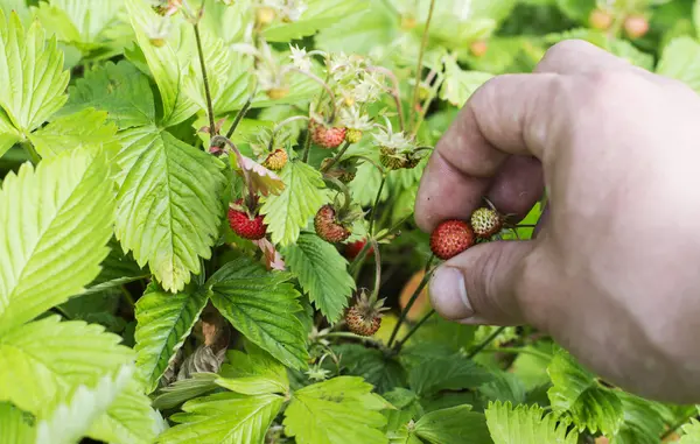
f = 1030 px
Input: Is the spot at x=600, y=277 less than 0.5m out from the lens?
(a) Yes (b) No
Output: a
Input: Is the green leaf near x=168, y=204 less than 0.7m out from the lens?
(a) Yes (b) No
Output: a
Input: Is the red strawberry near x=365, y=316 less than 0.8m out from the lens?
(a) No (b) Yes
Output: b
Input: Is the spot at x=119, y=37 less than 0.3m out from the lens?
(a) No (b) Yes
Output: a
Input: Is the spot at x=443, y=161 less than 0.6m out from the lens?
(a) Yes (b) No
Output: a
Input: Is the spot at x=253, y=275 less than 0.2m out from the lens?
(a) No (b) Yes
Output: a
